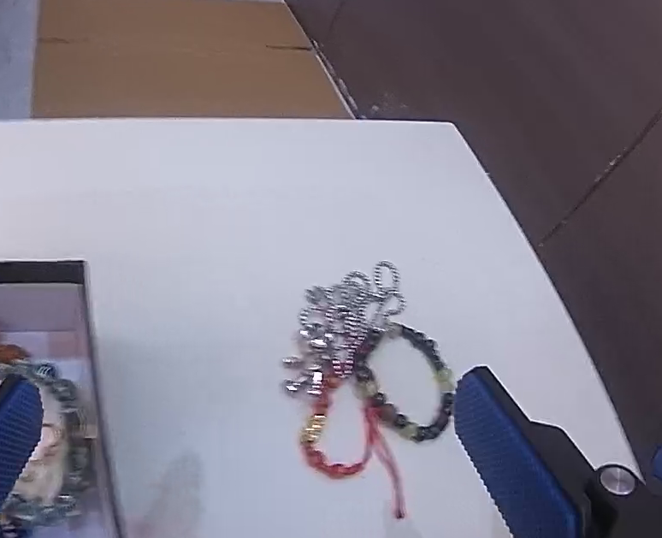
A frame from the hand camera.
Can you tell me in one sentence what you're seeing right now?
A white tabletop holds a small pile of bracelets and a silvery chain, with an open box of more jewelry at the left and blue-padded gripper fingers at the edges.
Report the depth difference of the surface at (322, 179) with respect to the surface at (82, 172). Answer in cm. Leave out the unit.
7.1
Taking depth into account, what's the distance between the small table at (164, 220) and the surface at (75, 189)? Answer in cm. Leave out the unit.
5.4
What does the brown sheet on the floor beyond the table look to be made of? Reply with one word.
Cardboard
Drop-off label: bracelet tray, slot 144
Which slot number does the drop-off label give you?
Slot 144
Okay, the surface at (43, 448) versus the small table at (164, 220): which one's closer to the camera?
surface at (43, 448)
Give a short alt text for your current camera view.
Gripper over bracelets on white table
